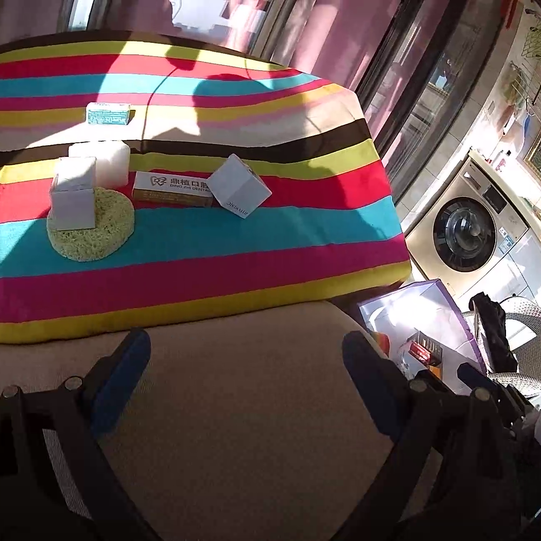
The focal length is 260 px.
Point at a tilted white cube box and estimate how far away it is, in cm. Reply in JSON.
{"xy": [239, 192], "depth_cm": 22.0}
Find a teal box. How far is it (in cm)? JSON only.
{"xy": [108, 113], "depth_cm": 28.8}
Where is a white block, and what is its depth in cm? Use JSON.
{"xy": [100, 167], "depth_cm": 19.2}
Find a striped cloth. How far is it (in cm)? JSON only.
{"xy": [202, 250], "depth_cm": 20.8}
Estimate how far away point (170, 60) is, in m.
0.399
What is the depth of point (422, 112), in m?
1.050
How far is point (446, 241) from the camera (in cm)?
126.2
